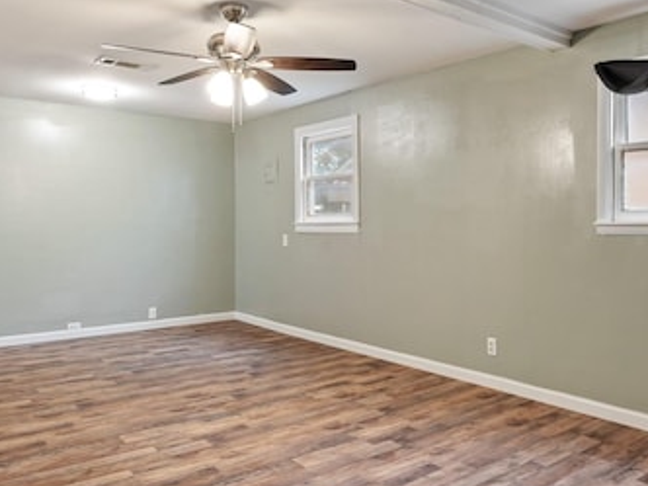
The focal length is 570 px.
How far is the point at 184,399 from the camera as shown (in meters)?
4.01

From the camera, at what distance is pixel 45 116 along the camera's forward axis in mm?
5820

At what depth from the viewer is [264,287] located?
6663 millimetres

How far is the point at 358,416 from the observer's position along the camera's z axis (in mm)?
3619

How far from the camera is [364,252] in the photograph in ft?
17.5

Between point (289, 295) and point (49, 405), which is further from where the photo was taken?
point (289, 295)

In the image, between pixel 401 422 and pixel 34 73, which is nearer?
pixel 401 422

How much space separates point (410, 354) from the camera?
4.84 m

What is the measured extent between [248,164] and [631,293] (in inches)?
181

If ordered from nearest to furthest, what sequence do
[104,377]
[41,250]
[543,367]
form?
[543,367] < [104,377] < [41,250]

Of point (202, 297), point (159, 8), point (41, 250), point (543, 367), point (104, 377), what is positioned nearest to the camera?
point (159, 8)

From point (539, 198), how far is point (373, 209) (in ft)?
5.48

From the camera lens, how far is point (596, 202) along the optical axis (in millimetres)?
3545

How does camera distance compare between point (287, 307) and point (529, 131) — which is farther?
point (287, 307)

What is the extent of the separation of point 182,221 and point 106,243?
890 mm

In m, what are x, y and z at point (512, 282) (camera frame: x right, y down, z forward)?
(1.35, 0.28, 4.04)

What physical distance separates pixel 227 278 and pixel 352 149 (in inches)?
101

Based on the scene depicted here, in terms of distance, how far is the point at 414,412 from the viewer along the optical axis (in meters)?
3.68

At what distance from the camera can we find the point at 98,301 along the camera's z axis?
20.3ft

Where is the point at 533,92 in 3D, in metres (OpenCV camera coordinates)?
(1.45, -1.03, 3.89)

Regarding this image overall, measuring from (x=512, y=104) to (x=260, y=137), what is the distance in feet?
11.0

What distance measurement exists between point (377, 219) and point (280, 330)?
6.39 ft

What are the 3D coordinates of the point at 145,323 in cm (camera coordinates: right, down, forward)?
(-200, 90, 647)
